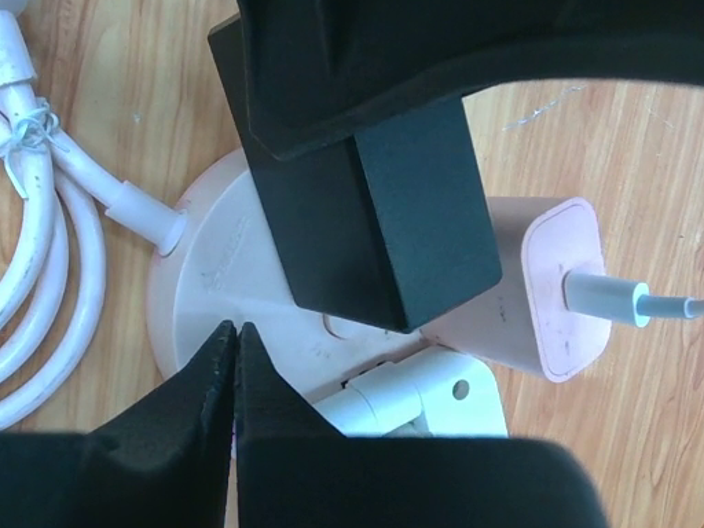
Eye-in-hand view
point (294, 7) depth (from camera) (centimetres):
9.2
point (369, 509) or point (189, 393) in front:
point (369, 509)
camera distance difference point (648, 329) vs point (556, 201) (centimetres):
14.9
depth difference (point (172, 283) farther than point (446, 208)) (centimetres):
2.4
